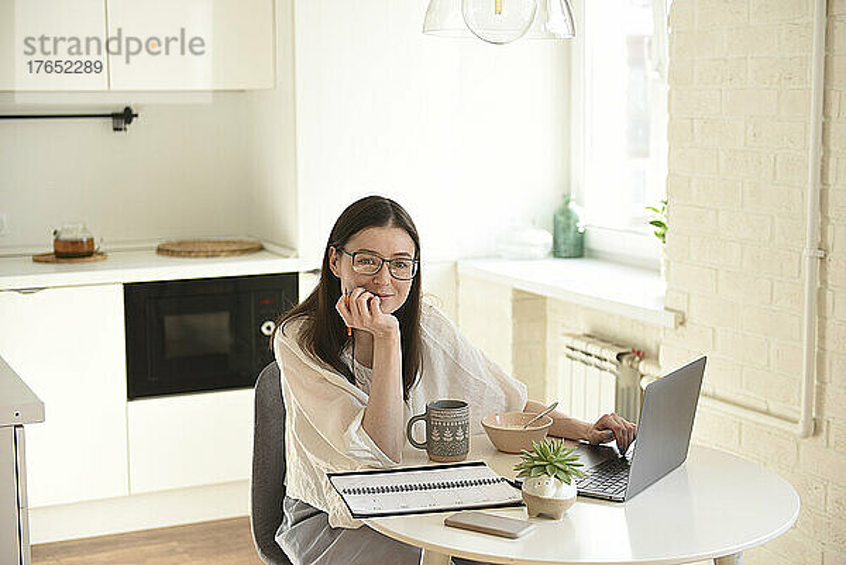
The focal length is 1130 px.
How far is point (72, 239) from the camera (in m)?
4.03
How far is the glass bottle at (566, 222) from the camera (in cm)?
440.2
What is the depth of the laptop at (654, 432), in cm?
203.5
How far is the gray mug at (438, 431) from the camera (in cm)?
215.8
